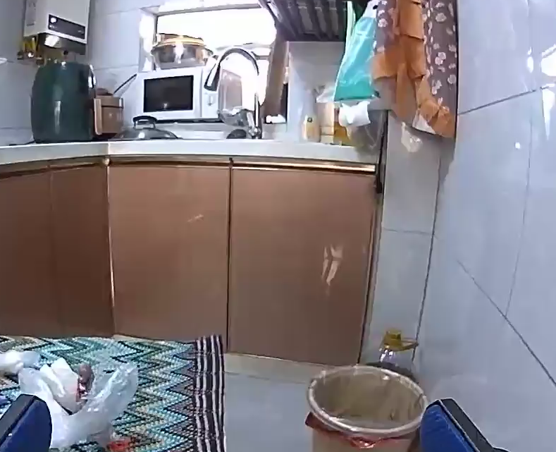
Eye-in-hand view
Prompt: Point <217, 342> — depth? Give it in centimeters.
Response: Depth: 65.9 centimeters.

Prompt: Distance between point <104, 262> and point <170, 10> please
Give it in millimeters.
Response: 1271 millimeters or so.

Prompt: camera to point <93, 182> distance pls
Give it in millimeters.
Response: It's 1334 millimeters away.

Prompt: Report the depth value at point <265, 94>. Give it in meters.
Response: Approximately 1.794 meters.

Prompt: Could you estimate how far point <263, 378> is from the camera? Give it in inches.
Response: 56.5 inches, roughly.

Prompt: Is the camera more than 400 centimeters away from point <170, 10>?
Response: No

